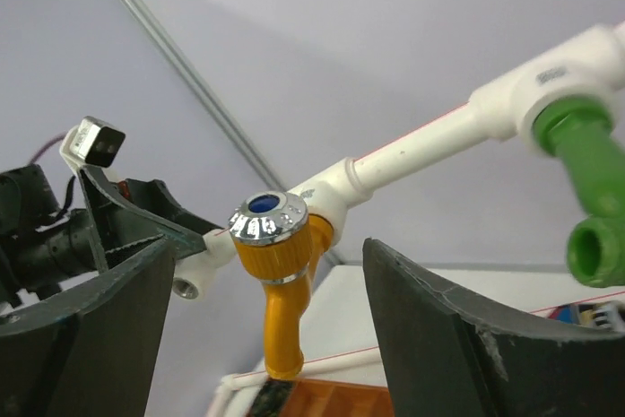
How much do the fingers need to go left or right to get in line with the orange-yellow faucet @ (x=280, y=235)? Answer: Roughly 5 mm to the right for the orange-yellow faucet @ (x=280, y=235).
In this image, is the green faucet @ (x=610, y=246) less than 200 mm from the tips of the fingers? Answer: yep
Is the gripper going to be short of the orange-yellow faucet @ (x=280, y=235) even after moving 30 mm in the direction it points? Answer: nope
